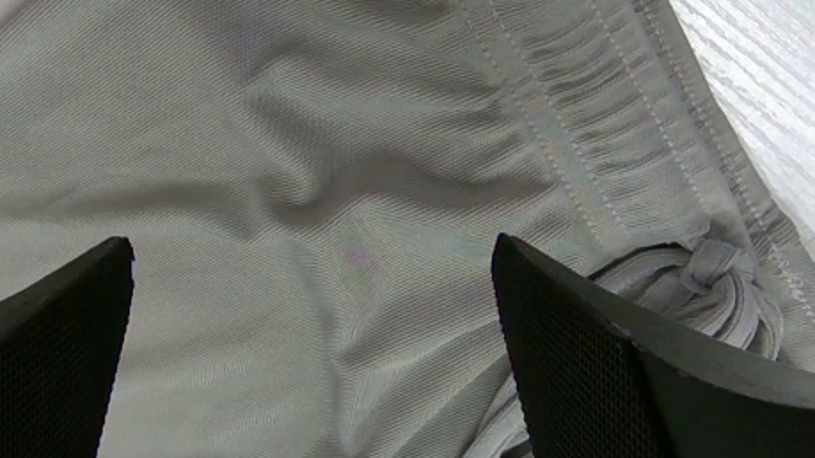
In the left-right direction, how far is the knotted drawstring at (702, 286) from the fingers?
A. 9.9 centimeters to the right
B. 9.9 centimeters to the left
A
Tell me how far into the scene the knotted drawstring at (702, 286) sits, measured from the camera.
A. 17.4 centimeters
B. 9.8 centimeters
A
